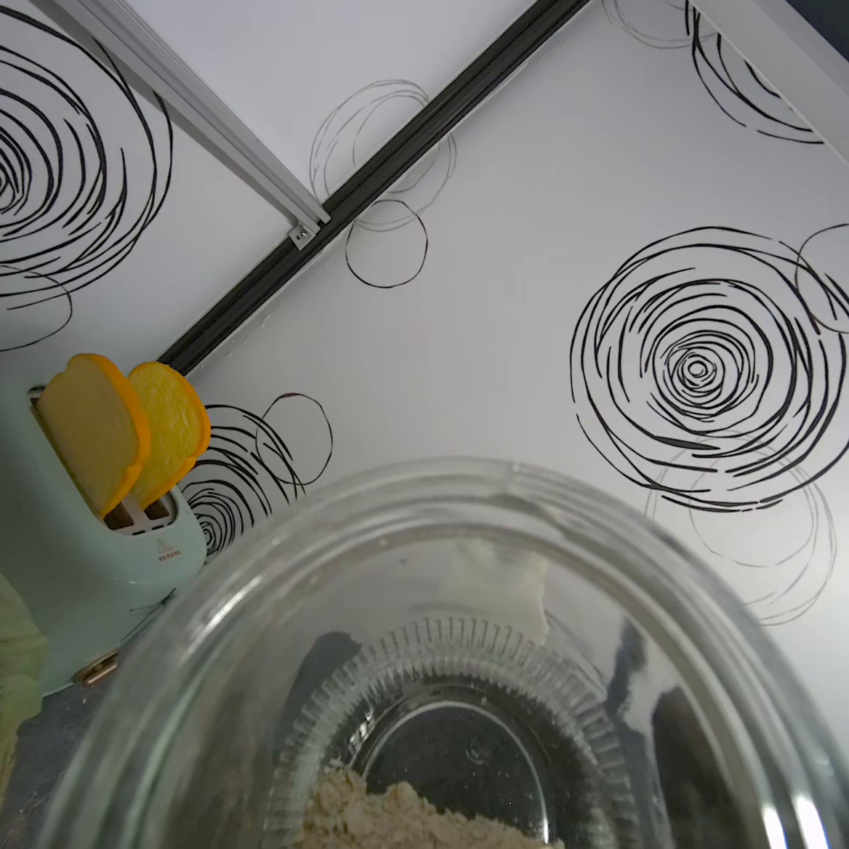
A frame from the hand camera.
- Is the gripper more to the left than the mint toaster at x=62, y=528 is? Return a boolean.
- false
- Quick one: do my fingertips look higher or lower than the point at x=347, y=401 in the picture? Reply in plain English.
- The fingertips are lower in the picture.
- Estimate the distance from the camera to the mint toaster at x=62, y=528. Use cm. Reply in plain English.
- The mint toaster at x=62, y=528 lies at roughly 37.5 cm from the camera.
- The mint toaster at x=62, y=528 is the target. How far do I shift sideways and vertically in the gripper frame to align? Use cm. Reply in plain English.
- In the gripper frame, pointing the fingers straight at the mint toaster at x=62, y=528 calls for a shift of 30.0 cm to the left and 15.2 cm down.
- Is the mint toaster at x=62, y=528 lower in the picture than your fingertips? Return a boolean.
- False.
